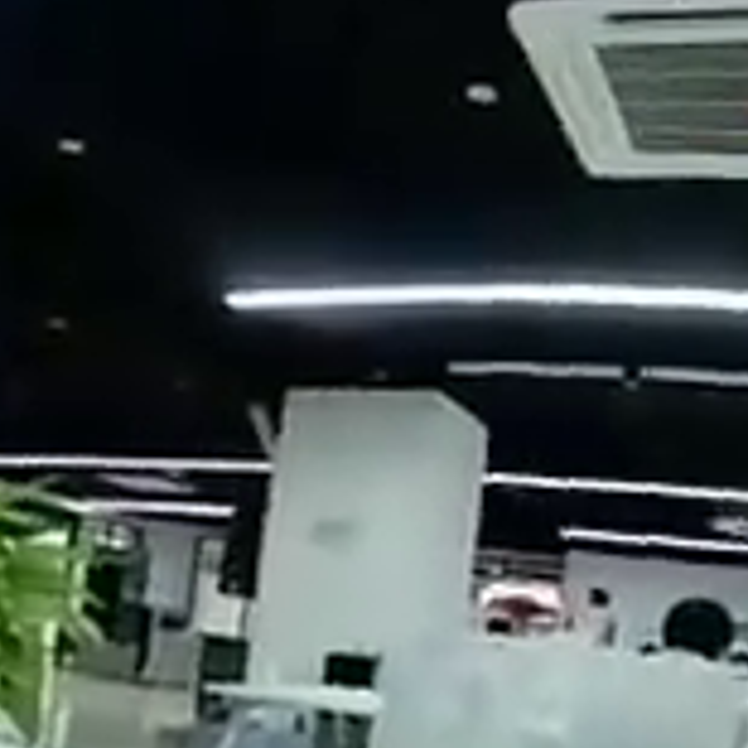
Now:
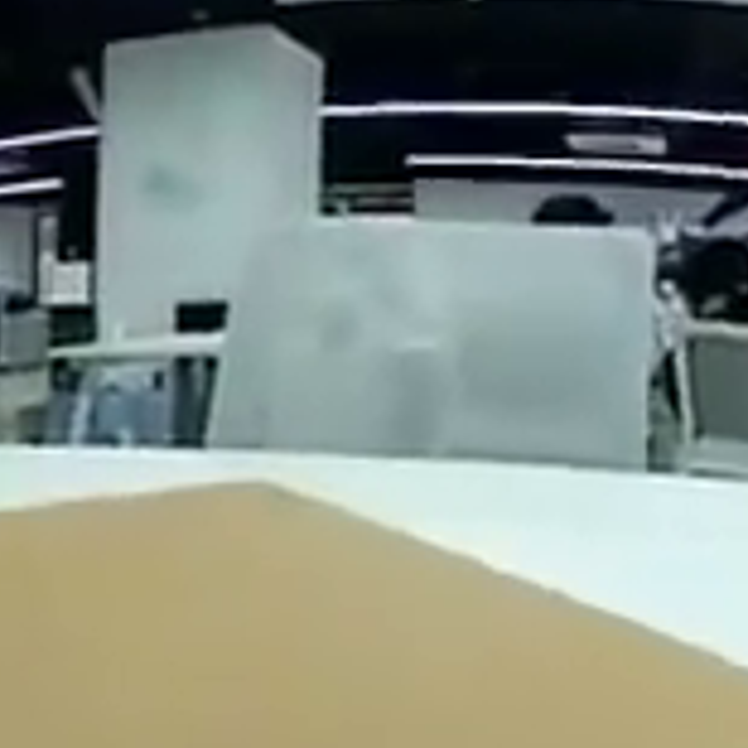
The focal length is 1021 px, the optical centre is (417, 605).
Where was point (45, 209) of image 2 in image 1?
[210, 534]
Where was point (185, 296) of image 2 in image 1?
[337, 647]
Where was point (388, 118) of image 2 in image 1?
[544, 490]
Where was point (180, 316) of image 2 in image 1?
[330, 667]
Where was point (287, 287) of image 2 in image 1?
[427, 685]
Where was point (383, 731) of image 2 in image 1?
out of view
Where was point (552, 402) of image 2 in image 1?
out of view
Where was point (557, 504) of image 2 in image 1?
out of view
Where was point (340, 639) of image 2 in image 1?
out of view
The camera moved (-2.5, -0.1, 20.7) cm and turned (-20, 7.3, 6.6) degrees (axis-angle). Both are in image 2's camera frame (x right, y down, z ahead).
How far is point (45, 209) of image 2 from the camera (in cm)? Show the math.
In image 1: (210, 534)
Lens distortion: too large to triangulate
Depth by eye ≈ 488.7 cm
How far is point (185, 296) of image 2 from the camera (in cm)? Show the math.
In image 1: (337, 647)
Lens distortion: too large to triangulate
Depth by eye ≈ 500.8 cm
